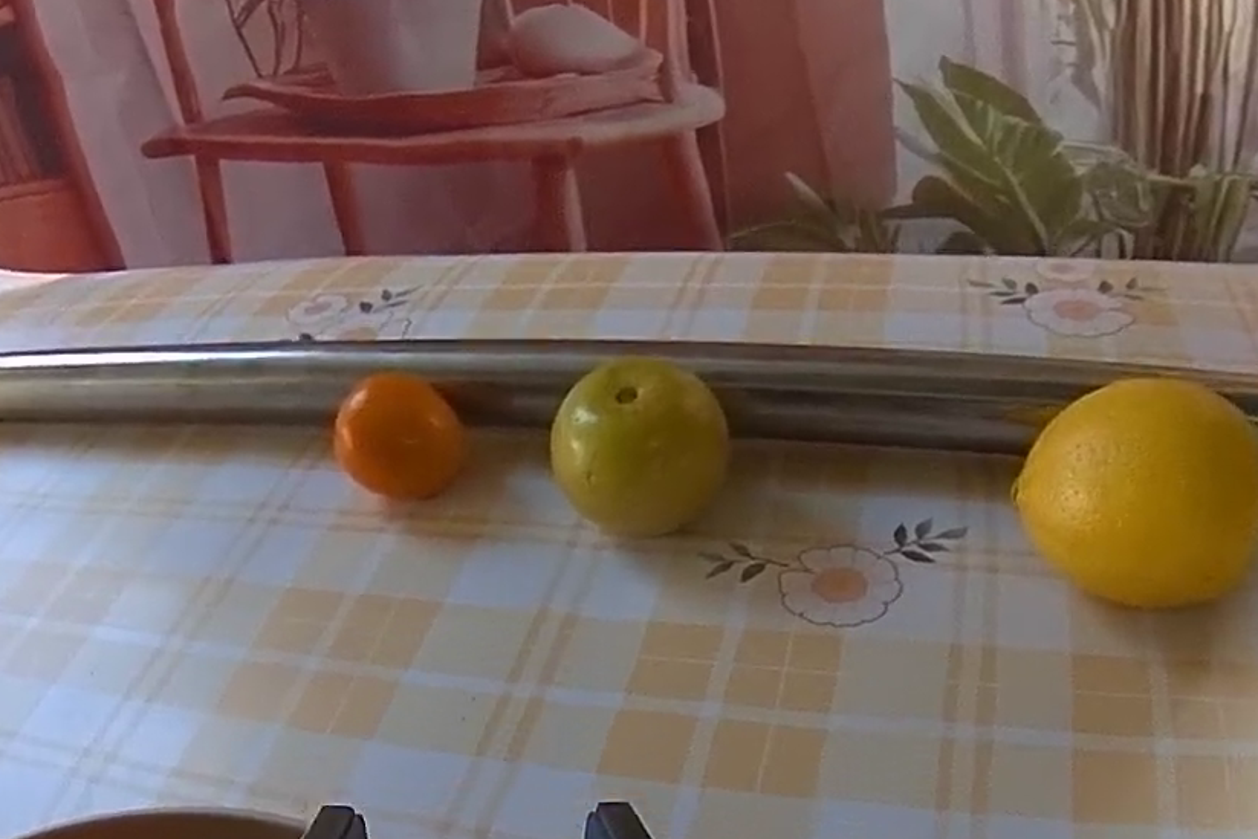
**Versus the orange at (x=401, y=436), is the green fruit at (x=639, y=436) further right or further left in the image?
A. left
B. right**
B

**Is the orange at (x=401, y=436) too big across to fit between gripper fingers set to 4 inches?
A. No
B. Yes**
A

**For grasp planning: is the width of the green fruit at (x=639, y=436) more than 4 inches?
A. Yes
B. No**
B

